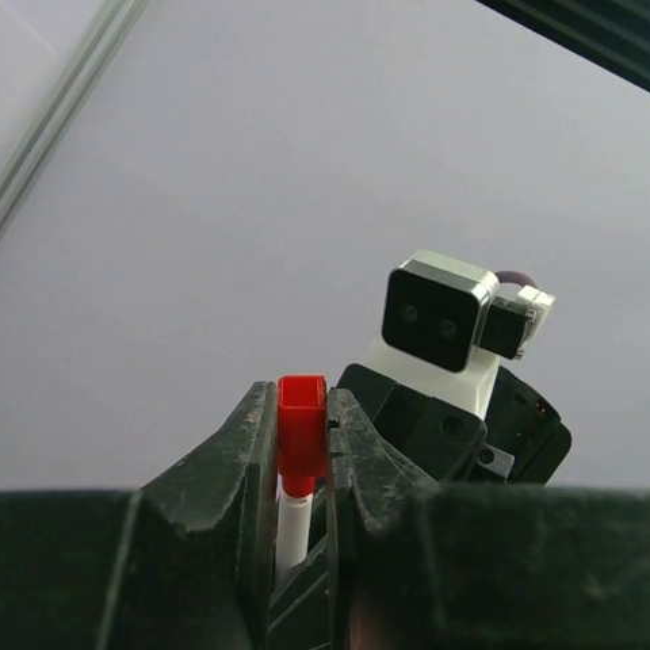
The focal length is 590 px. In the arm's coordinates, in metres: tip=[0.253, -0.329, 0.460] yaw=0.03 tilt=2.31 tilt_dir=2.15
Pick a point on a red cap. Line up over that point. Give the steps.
Red cap: at (302, 447)
Going straight down, the gripper lands at: (298, 398)
Gap right in the picture ~ 0.007 m
Gap up in the picture ~ -0.009 m
Picture right, in the arm's axes = (cos(yaw), sin(yaw)) = (cos(0.03), sin(0.03)) = (1.000, 0.030)
Picture up, in the arm's axes = (-sin(yaw), cos(yaw)) = (-0.030, 1.000)
Move = gap right * picture right + gap up * picture up = 0.007 * (1.000, 0.030) + (-0.009) * (-0.030, 1.000) = (0.007, -0.009) m
Target = tip + move = (0.253, -0.329) + (0.007, -0.009) = (0.260, -0.338) m
Distance to move = sqrt(0.007**2 + (-0.009)**2) = 0.011 m
Lined up to begin with (within 0.02 m)? 0.011 < 0.02, so yes
